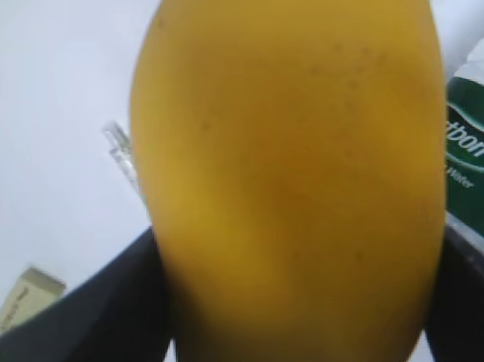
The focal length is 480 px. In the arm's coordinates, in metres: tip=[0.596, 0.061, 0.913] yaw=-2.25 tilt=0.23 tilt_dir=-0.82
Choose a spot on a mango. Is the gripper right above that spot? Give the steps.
Mango: at (288, 148)
Where the gripper would land: (297, 256)
Offset right in the picture ≈ -0.003 m
Offset up in the picture ≈ 0.034 m
Picture right, in the arm's axes = (cos(yaw), sin(yaw)) = (cos(-2.25), sin(-2.25)) = (-0.628, -0.778)
Picture up, in the arm's axes = (-sin(yaw), cos(yaw)) = (0.778, -0.628)
Move = offset right × picture right + offset up × picture up = -0.003 × (-0.628, -0.778) + 0.034 × (0.778, -0.628) = (0.028, -0.019) m
New position = tip + move = (0.596, 0.061) + (0.028, -0.019) = (0.624, 0.042) m
Distance to move = √(0.028² + (-0.019)²) = 0.034 m
Lined up (within 0.02 m)? 0.034 ≥ 0.02, so no
